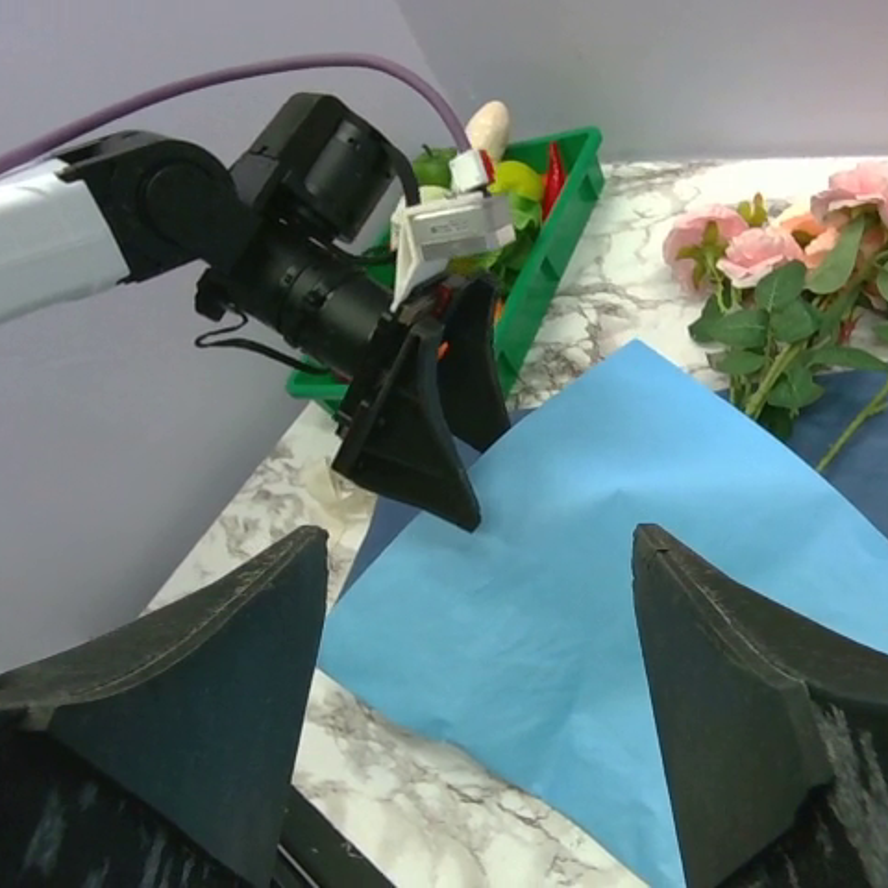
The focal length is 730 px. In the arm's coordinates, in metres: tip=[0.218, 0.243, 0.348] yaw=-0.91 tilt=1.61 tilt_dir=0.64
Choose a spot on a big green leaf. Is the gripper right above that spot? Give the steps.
Big green leaf: pixel (837, 267)
Where the gripper would land: (774, 881)
Offset right in the image ~ 0.145 m
Offset up in the image ~ 0.337 m
Image right, in the arm's axes = (cos(yaw), sin(yaw)) = (cos(-0.91), sin(-0.91)) = (0.614, -0.790)
Image up, in the arm's axes = (-sin(yaw), cos(yaw)) = (0.790, 0.614)
Move = offset right * image right + offset up * image up = 0.145 * (0.614, -0.790) + 0.337 * (0.790, 0.614) = (0.355, 0.092) m
Target = tip + move = (0.218, 0.243) + (0.355, 0.092) = (0.573, 0.335) m
Length of the move = sqrt(0.355**2 + 0.092**2) = 0.367 m
Lined up (within 0.02 m)? 0.367 >= 0.02, so no
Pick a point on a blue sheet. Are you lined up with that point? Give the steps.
Blue sheet: pixel (491, 639)
Where the gripper would land: (774, 881)
Offset right in the image ~ -0.123 m
Offset up in the image ~ 0.127 m
Image right, in the arm's axes = (cos(yaw), sin(yaw)) = (cos(-0.91), sin(-0.91)) = (0.614, -0.790)
Image up, in the arm's axes = (-sin(yaw), cos(yaw)) = (0.790, 0.614)
Move = offset right * image right + offset up * image up = -0.123 * (0.614, -0.790) + 0.127 * (0.790, 0.614) = (0.025, 0.175) m
Target = tip + move = (0.218, 0.243) + (0.025, 0.175) = (0.243, 0.418) m
Length of the move = sqrt(0.025**2 + 0.175**2) = 0.177 m
Lined up (within 0.02 m)? 0.177 >= 0.02, so no
